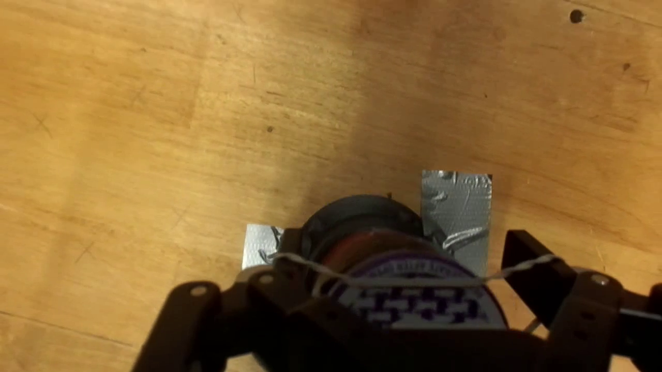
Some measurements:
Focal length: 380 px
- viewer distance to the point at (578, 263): 26.3 cm
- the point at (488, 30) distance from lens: 26.1 cm
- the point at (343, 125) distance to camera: 25.9 cm
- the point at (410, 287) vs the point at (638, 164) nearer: the point at (410, 287)
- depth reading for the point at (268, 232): 25.7 cm
